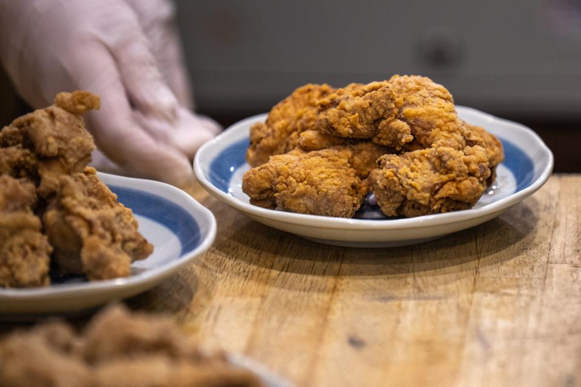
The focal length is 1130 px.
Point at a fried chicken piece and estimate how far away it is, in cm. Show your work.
Position in the image: (307, 182)
Opposite edges: (242, 182), (363, 184)
Span in pixels = sqrt((363 - 242)^2 + (184 - 182)^2) = 121 px
True span ≈ 6.7 cm
Depth = focal length * true span / span in pixels = 1130 * 6.7 / 121 = 62.6 cm
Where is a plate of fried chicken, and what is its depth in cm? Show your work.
Position in the image: (373, 165)
Opposite edges: (194, 165), (552, 162)
Span in pixels = sqrt((552 - 194)^2 + (165 - 162)^2) = 358 px
True span ≈ 19.8 cm
Depth = focal length * true span / span in pixels = 1130 * 19.8 / 358 = 62.5 cm
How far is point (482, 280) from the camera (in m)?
0.586
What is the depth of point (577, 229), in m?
0.642
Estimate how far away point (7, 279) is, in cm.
52.9
